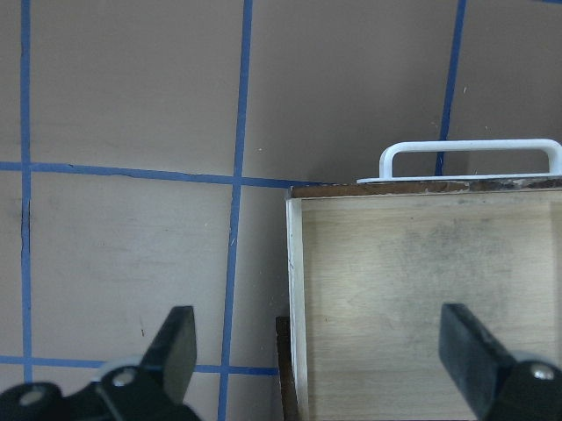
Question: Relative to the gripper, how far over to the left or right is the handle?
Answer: Right by 21.1 centimeters.

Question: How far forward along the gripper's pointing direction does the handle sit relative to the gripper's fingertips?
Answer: About 21.7 centimeters.

